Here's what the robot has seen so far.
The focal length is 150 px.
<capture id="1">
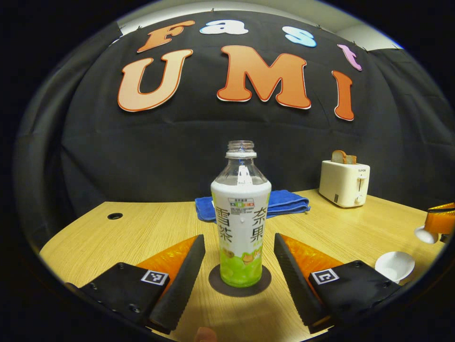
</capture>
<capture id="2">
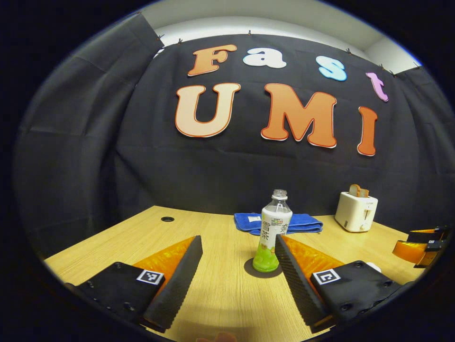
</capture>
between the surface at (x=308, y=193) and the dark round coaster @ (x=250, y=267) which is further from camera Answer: The surface at (x=308, y=193), it's more distant.
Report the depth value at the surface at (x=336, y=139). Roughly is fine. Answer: Looks like 57 centimetres.
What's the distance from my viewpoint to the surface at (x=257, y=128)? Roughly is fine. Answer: I'd say 63 centimetres.
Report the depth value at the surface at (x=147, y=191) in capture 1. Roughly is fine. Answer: It's roughly 51 centimetres from the lens.
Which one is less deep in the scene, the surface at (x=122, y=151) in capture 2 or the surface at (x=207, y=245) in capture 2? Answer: The surface at (x=207, y=245) in capture 2 is in front.
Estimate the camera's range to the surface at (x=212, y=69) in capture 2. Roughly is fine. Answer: About 66 centimetres from the camera.
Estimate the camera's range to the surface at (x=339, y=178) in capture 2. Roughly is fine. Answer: Its depth is about 58 centimetres.
